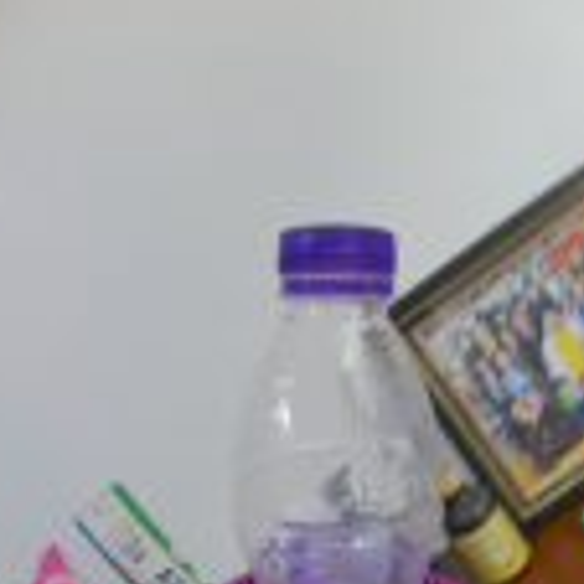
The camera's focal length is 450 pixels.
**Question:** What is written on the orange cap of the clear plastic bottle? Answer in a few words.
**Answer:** The cap is purple, not orange

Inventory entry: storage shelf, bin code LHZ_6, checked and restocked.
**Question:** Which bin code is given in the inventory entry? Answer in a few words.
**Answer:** LHZ_6

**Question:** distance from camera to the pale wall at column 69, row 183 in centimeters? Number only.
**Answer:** 68.2

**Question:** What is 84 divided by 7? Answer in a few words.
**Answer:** 12

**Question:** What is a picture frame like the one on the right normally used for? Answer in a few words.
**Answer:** Displaying a photo

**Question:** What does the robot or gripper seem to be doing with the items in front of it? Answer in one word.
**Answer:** Reaching

